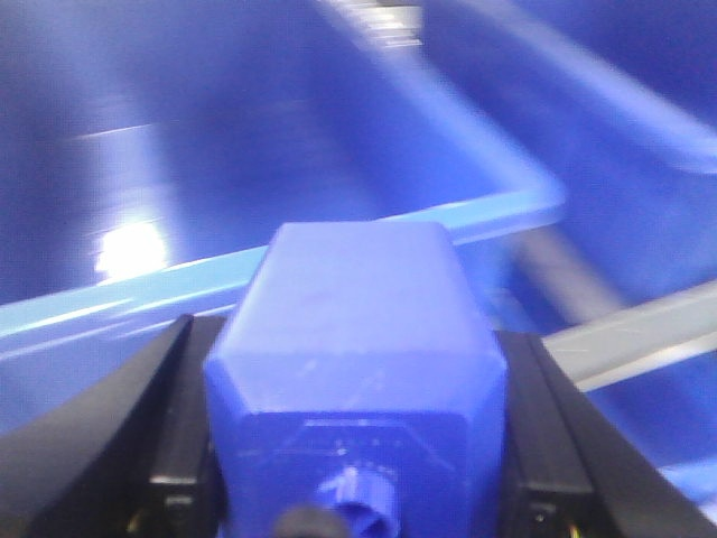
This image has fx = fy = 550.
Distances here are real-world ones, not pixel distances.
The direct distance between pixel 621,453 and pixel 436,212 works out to 0.22 meters.
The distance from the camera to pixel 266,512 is 0.08 meters.
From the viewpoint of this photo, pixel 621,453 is 0.08 meters away.
